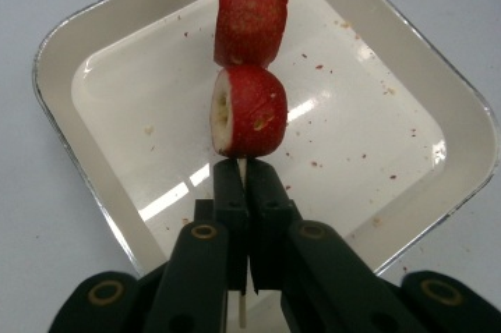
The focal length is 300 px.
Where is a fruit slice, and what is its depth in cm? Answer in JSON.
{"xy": [249, 101], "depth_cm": 8.2}
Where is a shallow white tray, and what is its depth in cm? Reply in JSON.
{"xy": [384, 158], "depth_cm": 13.1}
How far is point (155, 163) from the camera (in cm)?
12.6
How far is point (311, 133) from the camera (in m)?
0.133
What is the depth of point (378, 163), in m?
0.131
